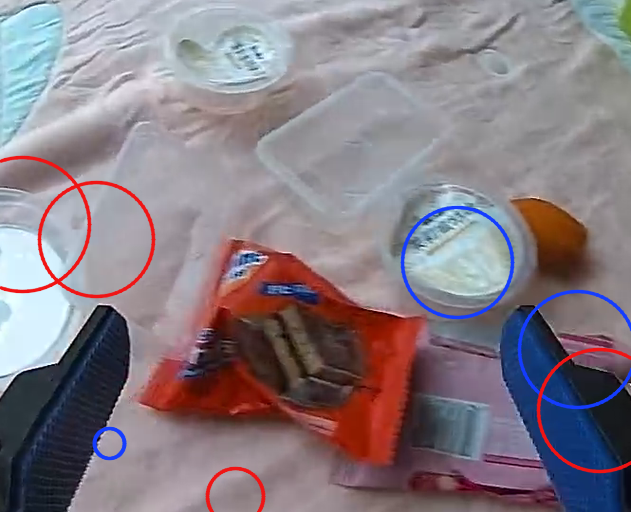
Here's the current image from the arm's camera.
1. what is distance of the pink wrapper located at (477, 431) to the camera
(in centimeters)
About 21.1 cm.
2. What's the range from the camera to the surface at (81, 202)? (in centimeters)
About 26.3 cm.
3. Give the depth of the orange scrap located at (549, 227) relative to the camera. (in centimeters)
About 26.1 cm.
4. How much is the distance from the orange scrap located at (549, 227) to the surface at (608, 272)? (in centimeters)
About 4.8 cm.
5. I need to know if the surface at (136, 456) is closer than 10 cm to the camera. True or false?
False.
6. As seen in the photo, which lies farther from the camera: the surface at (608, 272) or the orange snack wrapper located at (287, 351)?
The surface at (608, 272).
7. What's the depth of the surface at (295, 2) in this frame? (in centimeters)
About 35.8 cm.
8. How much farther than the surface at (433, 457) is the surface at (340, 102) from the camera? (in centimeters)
About 10.1 cm.
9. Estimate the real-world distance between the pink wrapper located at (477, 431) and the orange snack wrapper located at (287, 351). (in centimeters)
About 7.9 cm.
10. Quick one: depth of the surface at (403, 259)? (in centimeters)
About 24.2 cm.
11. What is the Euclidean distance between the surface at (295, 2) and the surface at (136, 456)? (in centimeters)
About 29.1 cm.
